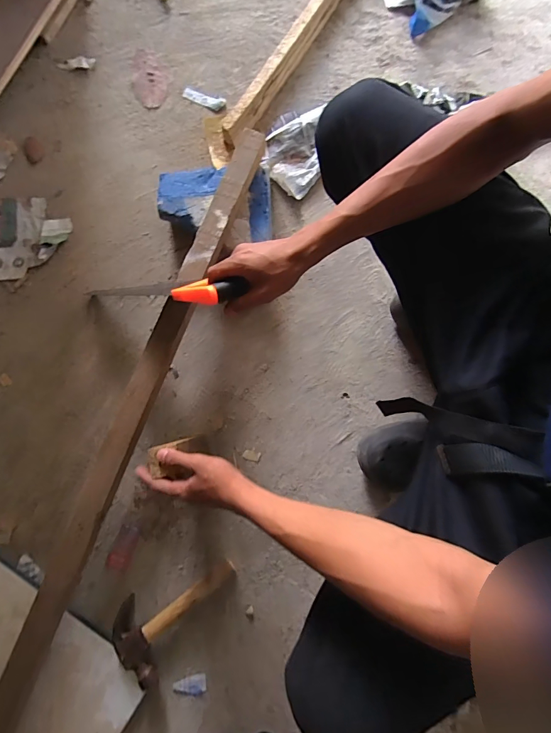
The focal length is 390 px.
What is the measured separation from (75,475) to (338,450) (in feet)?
1.574

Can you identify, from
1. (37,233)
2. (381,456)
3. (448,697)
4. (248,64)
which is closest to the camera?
(448,697)

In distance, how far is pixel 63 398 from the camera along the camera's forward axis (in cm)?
72.1

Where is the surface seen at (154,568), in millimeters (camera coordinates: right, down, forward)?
(-212, 353, 702)

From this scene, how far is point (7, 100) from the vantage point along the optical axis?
78.1 centimetres

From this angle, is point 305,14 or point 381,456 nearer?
point 381,456

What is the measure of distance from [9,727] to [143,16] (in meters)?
1.365

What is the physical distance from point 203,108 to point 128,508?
0.824 metres

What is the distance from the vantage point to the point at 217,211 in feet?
2.143

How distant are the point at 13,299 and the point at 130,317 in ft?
0.737

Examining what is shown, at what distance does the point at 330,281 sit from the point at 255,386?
0.258 meters

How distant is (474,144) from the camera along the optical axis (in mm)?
374

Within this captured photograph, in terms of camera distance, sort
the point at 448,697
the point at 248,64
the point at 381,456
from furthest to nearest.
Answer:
the point at 248,64
the point at 381,456
the point at 448,697

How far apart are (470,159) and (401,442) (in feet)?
1.440

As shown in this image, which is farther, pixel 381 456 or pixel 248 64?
pixel 248 64

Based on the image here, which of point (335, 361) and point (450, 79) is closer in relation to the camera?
point (335, 361)

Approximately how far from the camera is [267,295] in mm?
466

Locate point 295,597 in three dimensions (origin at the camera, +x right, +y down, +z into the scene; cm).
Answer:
(3.5, 39.8, 69.7)

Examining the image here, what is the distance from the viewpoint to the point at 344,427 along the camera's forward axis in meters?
0.733

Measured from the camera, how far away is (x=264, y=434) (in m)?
0.727

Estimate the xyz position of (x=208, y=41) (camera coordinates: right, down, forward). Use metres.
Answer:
(-0.149, -0.733, 0.825)

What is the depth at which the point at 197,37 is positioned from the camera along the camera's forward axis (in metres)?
0.825

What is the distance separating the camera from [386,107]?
48.4 centimetres
